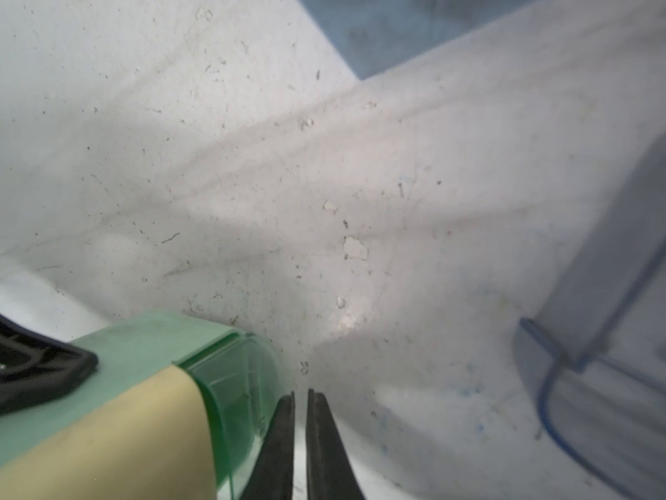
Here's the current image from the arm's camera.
How much distance separates the camera from the point at (x=354, y=226)? Answer in m. Answer in JSON. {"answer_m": 0.094}
Taking depth into account, what's the distance between the point at (x=503, y=266) and the point at (x=271, y=26)? Answer in m. Answer in JSON. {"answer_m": 0.104}
Estimate the camera's range to the point at (x=533, y=195). Answer in m. Answer in JSON. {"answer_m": 0.077}
Would you say the point at (x=1, y=449) sits under 0.11 meters away from the camera? Answer in JSON. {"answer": true}
Tell me the distance between the camera and the point at (x=271, y=26). Answer in m. Answer in JSON. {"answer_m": 0.096}
